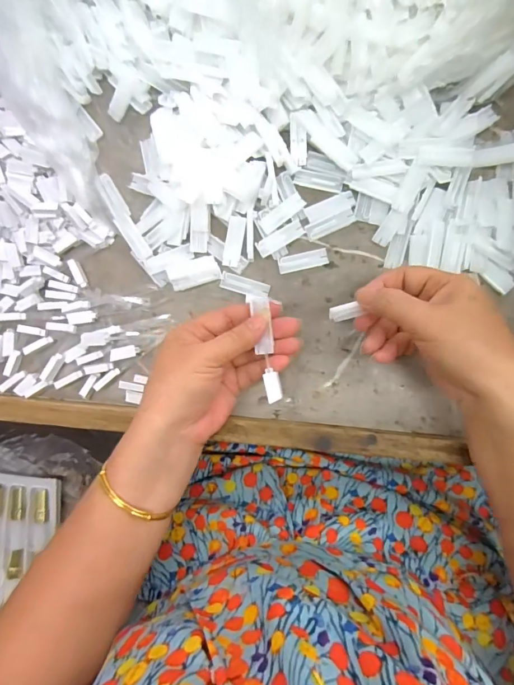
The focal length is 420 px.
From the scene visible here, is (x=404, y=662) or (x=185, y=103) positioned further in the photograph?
(x=185, y=103)

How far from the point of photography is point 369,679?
0.197 metres

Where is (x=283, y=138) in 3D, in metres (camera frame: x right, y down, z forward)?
(0.022, -0.172, 0.354)

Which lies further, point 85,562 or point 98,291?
point 98,291

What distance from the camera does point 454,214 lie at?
0.341 m

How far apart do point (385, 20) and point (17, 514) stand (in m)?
0.663

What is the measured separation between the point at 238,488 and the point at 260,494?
0.024m

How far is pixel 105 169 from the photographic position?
0.379 m

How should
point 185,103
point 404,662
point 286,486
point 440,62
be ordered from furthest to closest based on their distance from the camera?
point 286,486 > point 185,103 > point 440,62 > point 404,662

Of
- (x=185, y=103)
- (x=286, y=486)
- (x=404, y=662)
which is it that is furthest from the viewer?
(x=286, y=486)

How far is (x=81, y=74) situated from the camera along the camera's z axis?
14.32 inches

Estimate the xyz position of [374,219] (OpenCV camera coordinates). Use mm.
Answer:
(98, -103, 350)

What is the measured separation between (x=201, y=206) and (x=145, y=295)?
0.299 ft

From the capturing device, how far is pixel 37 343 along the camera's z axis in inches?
14.44

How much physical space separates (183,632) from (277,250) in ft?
0.900

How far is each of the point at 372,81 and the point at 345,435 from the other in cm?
27.3

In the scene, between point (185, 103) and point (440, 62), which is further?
point (185, 103)

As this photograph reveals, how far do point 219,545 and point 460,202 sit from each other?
0.349 m

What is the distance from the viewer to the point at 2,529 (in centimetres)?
55.4

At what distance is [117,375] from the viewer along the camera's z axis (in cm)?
36.1

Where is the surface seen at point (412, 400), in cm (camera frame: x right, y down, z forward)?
(12.7, 4.7, 34.3)

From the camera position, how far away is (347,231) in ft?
1.173

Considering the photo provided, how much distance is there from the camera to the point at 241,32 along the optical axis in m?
0.329
